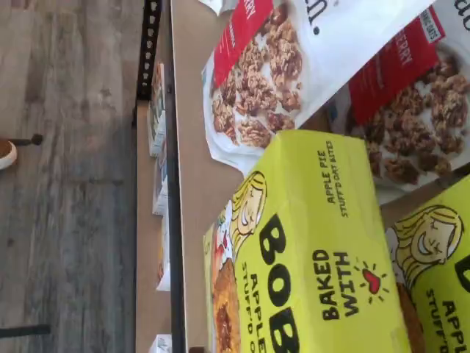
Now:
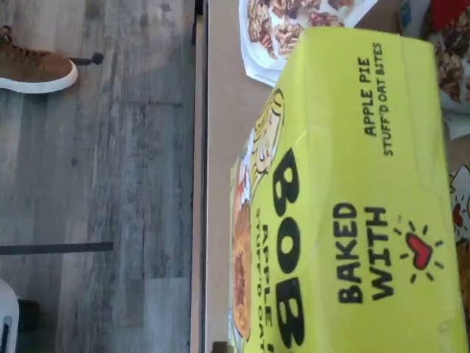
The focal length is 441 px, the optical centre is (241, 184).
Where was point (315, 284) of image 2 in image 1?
[305, 309]
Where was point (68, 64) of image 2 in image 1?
[7, 145]
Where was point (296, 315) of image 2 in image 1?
[291, 335]
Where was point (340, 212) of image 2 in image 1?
[317, 256]
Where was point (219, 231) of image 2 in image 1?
[196, 291]
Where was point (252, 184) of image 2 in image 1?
[234, 244]
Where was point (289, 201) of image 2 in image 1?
[278, 252]
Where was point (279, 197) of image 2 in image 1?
[267, 250]
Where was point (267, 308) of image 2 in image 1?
[260, 340]
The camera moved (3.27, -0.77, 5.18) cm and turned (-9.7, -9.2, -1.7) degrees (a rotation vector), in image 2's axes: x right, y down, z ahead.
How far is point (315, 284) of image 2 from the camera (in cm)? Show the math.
In image 1: (305, 309)
Lens distortion: small
Without the rotation = (305, 309) rotated by (9.7, 9.2, 1.7) degrees = (374, 237)
Disparity in x = 374 - 315 = 59 px
Pixels from centre = 374 - 241 = 133 px
Depth = (focal length × move right - pixels from centre × move ahead) / disparity = (441 × 3.27 - 133 × 5.18) / 59 = (1442.07 - 688.94) / 59 = 753.13 / 59 = 12.8 cm
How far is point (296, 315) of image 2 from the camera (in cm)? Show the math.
In image 1: (291, 335)
Lens distortion: small
Without the rotation = (291, 335) rotated by (9.7, 9.2, 1.7) degrees = (358, 261)
Disparity in x = 358 - 296 = 62 px
Pixels from centre = 358 - 241 = 117 px
Depth = (focal length × move right - pixels from centre × move ahead) / disparity = (441 × 3.27 - 117 × 5.18) / 62 = (1442.07 - 606.06) / 62 = 836.01 / 62 = 13.5 cm
